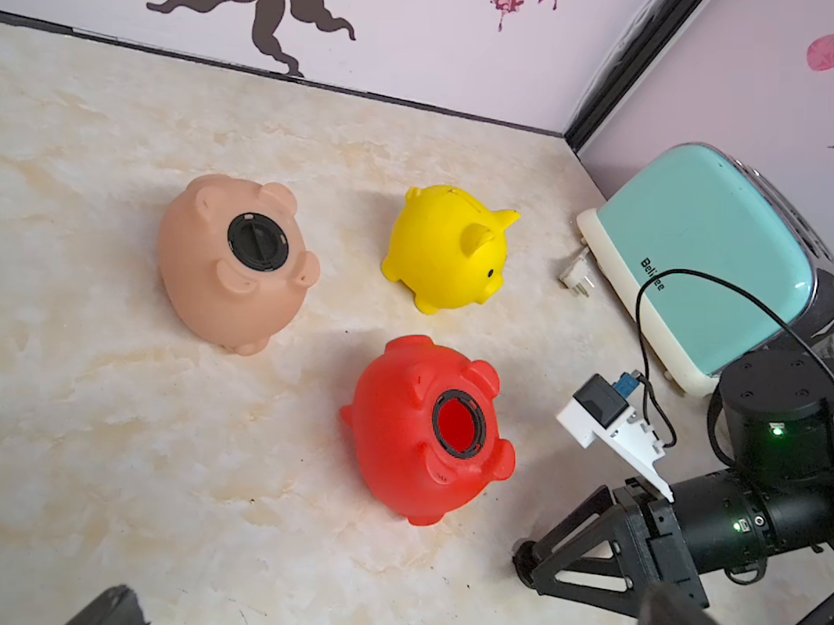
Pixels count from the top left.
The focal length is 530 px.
Input: How much farther forward along the gripper's pointing direction is the yellow pig at (449,249) than the fingertips? Answer in millimeters. A rough figure will do. Answer in JSON.
Output: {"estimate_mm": 389}
Input: Lateral offset, tool tip to the peach-pink piggy bank at (240,269)? Answer in millimeters. A rough figure will do. Answer in JSON. Positive means right.
Output: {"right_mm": -94}
Input: In which lateral direction, left or right, does the yellow pig at (449,249) sit relative to the gripper? Answer in JSON.
Output: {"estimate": "right"}
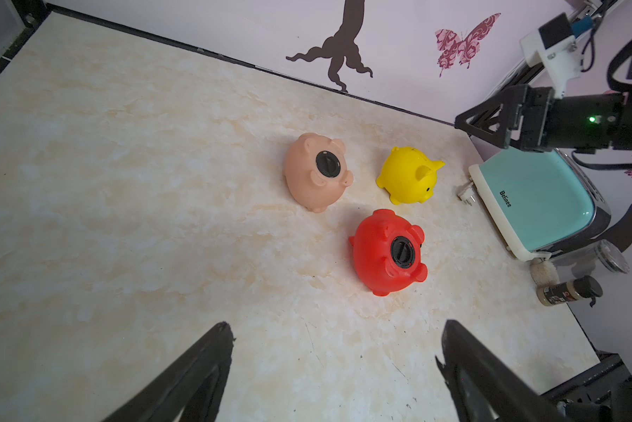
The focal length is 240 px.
Input: How much farther forward along the gripper's pointing direction is the red piggy bank at (387,241) than the fingertips? Answer in millimeters. A rough figure will do. Answer in JSON.
Output: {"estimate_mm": 212}
Input: Lateral offset, tool tip to the yellow piggy bank at (408,178)? Answer in millimeters. A rough figure will do. Answer in JSON. Count right as positive.
Output: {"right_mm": 146}
Input: In which lateral direction, left or right, does the red piggy bank at (387,241) sit relative to the gripper? Answer in JSON.
Output: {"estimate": "right"}
